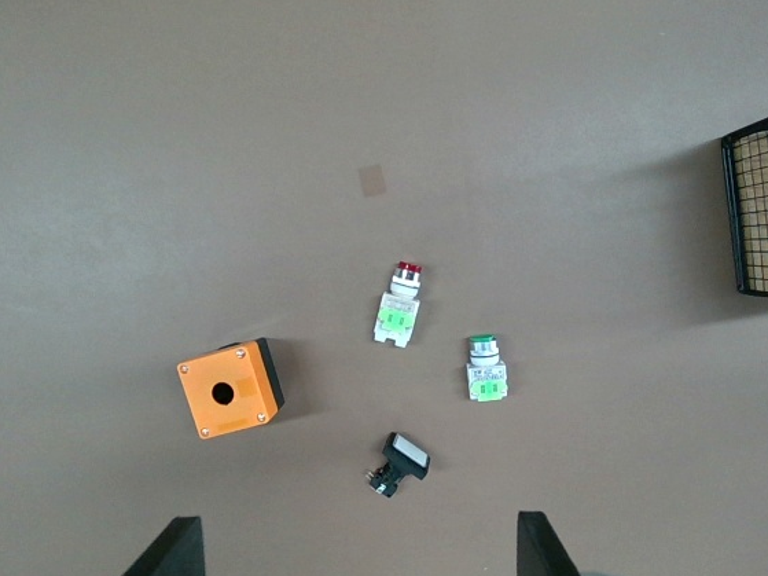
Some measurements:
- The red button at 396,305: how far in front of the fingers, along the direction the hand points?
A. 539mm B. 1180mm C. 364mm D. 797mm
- C
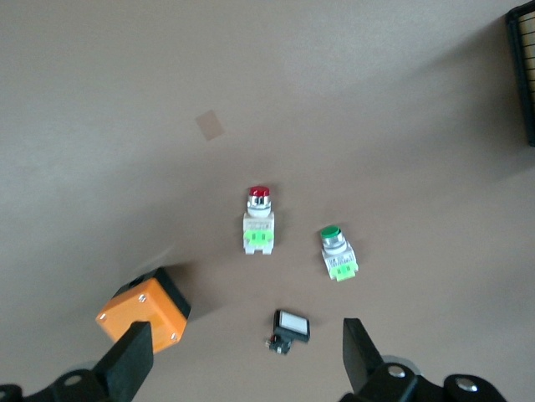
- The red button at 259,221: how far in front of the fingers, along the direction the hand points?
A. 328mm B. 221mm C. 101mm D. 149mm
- B
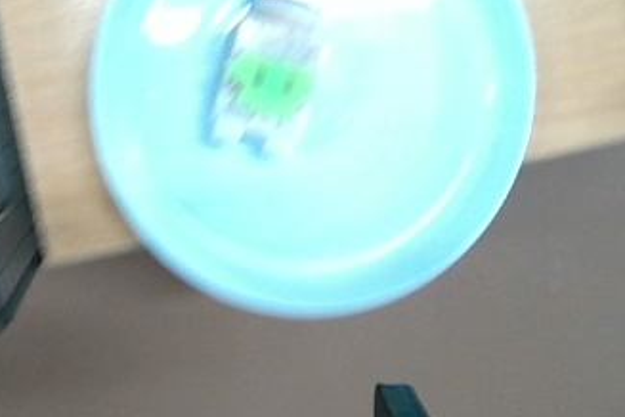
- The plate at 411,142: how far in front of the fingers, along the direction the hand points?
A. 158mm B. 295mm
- A
